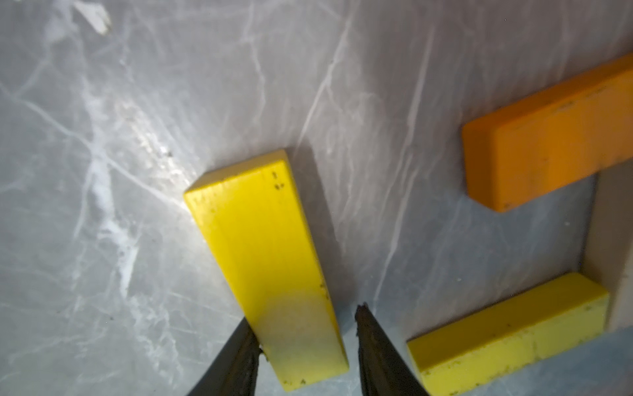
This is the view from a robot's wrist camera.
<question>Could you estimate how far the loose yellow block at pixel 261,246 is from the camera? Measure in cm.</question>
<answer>6.7 cm</answer>
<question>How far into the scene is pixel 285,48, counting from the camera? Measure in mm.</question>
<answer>63 mm</answer>
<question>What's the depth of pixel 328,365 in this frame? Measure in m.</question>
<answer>0.090 m</answer>
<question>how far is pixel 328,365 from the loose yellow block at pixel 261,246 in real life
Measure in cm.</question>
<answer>5.9 cm</answer>
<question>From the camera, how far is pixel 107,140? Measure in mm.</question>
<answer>66 mm</answer>
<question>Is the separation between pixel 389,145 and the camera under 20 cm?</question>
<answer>Yes</answer>
